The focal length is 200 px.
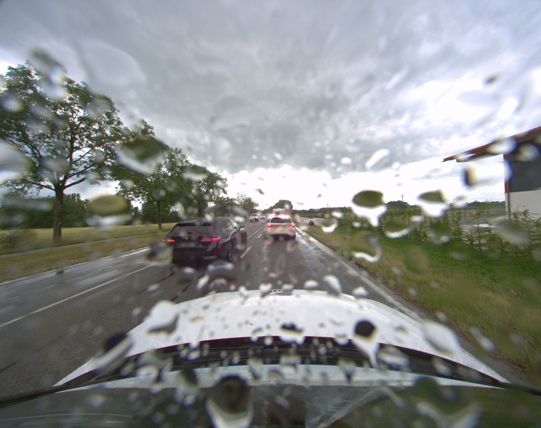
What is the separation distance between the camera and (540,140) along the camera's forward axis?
1800cm

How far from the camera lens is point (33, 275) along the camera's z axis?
6306 mm

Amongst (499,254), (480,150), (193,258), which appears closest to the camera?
(193,258)

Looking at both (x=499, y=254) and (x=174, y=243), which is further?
(x=499, y=254)

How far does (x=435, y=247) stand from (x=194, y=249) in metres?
9.78

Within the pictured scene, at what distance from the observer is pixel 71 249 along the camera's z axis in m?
11.8

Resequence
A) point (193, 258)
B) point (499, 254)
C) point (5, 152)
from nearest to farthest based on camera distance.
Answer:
1. point (193, 258)
2. point (499, 254)
3. point (5, 152)

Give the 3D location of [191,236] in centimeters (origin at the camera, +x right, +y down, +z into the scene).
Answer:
(-208, 58, 510)

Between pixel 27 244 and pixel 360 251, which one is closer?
pixel 360 251

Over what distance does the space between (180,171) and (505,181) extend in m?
37.9

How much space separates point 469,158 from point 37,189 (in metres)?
40.7

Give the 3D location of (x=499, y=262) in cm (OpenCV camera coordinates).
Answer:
(692, 150, 621)

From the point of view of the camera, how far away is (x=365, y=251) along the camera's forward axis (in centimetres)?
739

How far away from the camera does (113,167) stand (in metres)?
15.4

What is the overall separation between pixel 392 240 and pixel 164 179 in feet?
82.7

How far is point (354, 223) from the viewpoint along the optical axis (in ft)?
63.5

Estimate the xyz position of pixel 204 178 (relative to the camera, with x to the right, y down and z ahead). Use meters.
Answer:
(-14.17, -6.76, 41.21)

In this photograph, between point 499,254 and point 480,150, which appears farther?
point 480,150

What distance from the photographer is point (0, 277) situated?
632 cm

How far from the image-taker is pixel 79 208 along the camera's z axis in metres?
79.0

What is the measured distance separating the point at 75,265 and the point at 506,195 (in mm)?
34287

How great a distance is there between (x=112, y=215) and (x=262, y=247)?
9233cm

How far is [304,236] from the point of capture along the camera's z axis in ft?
45.6
